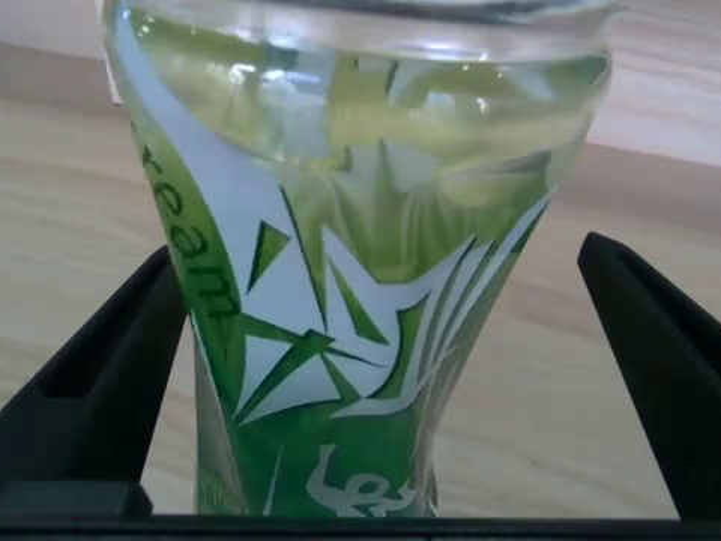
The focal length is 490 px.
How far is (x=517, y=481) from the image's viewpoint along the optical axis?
0.18m

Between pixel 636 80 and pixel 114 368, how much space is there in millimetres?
458

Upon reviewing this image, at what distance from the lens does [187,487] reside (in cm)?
16.5

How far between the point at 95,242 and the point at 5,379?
9.5 centimetres

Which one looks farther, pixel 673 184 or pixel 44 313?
pixel 673 184

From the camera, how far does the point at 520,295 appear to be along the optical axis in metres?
0.27

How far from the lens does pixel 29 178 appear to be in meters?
0.32

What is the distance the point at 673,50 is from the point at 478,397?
1.142 ft

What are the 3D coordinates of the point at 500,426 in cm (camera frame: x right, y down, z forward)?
(5.8, 6.4, 20.3)

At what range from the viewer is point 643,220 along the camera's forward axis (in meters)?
0.35

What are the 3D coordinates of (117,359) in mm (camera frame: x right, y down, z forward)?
(-40, 15, 80)

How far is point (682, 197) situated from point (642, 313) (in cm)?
35.4

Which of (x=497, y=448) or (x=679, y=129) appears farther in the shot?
(x=679, y=129)

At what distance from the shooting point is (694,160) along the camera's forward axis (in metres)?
0.44

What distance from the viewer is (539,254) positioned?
0.983ft

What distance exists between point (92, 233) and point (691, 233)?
0.39 meters

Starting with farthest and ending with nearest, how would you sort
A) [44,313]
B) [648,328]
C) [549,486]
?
[44,313]
[549,486]
[648,328]

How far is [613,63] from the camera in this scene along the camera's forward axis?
15.88 inches

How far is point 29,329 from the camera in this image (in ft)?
0.70

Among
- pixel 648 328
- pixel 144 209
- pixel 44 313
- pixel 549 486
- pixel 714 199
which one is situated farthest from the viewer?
pixel 714 199

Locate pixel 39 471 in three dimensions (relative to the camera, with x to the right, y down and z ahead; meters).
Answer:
(-0.041, 0.026, 0.062)

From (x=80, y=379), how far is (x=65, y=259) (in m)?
0.21

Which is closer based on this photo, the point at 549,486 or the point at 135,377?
the point at 135,377
